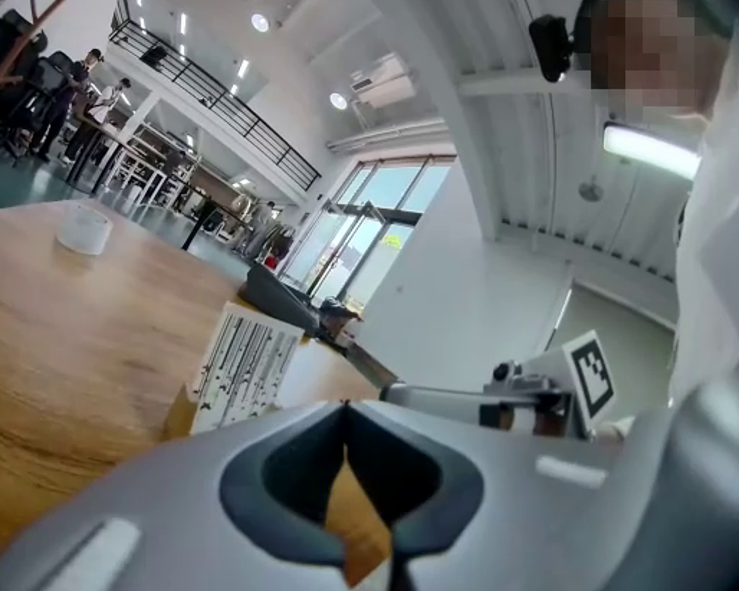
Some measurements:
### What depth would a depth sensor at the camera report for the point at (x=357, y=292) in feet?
13.4 ft

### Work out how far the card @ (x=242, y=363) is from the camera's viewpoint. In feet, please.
0.6 ft

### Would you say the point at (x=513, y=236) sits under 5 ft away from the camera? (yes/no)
No

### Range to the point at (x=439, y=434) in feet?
0.2 ft

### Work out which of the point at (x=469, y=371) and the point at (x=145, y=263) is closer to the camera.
The point at (x=145, y=263)

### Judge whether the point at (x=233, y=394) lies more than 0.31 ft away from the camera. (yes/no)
Yes

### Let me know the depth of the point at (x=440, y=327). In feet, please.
9.1 ft

